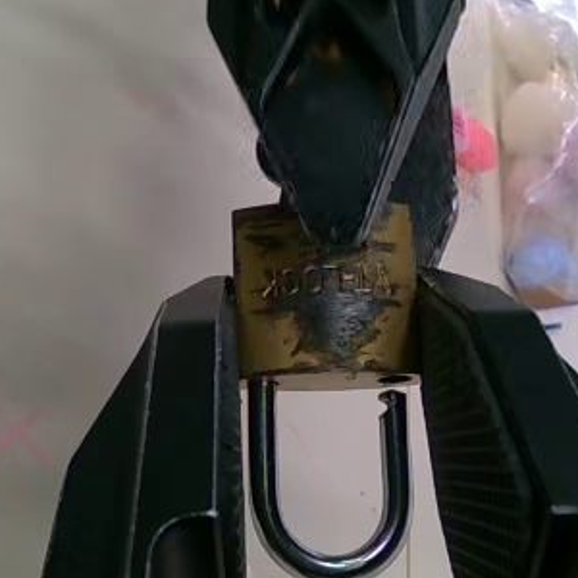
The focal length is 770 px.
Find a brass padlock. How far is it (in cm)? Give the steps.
Position in the image: (324, 311)
Edges: (237, 299), (412, 295)
Size in pixels = √((412 - 237)² + (299 - 295)²) = 175 px
Actual size ≈ 2.2 cm
Depth = focal length · actual size / size in pixels = 770 · 2.2 / 175 = 9.7 cm
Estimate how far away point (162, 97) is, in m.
0.271
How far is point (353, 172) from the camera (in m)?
0.089
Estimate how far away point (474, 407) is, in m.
0.072
